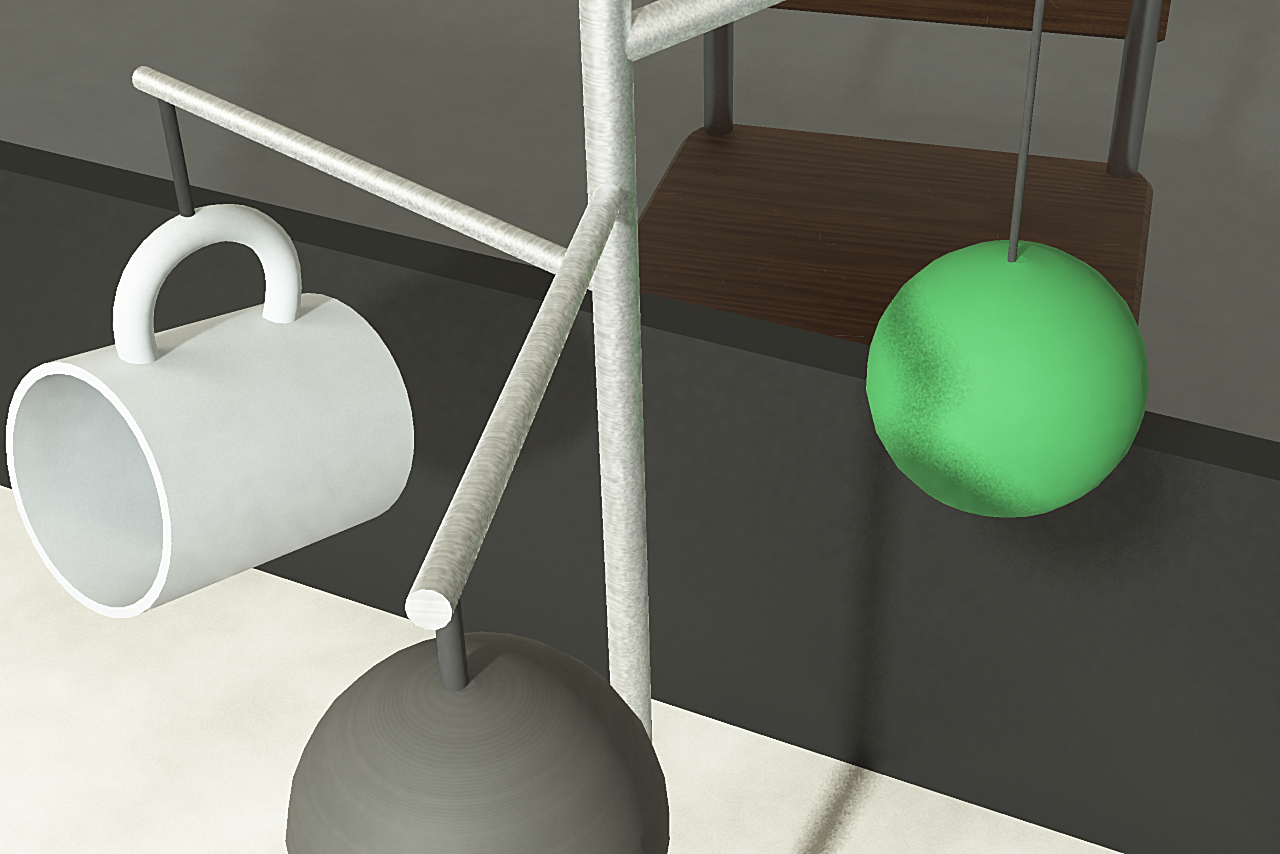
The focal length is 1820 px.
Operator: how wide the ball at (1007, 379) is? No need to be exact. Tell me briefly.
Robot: For the ball at (1007, 379), the width is 6 centimetres.
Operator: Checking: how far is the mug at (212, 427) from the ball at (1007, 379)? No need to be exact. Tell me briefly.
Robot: Measured in 3D, the distance from the mug at (212, 427) to the ball at (1007, 379) is 20 centimetres.
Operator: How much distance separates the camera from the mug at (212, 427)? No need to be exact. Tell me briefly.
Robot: Measured from the camera, the mug at (212, 427) is 47 centimetres away.
